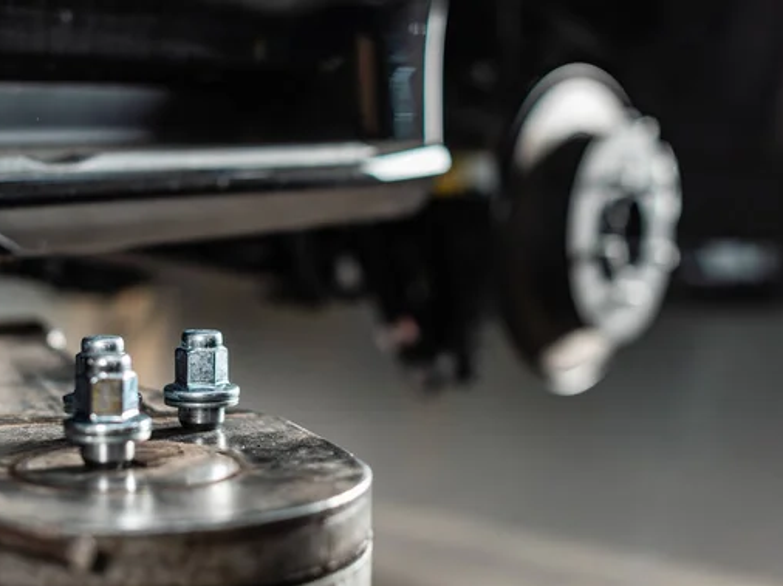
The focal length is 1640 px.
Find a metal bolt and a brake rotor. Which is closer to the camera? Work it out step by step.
Metal bolt: pixel (105, 404), depth ≈ 61.7 cm
Brake rotor: pixel (584, 226), depth ≈ 135.3 cm
Comparison: 61.7 < 135.3
Answer: metal bolt
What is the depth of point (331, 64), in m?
1.017
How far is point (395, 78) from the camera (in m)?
1.045
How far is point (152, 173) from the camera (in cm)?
89.7
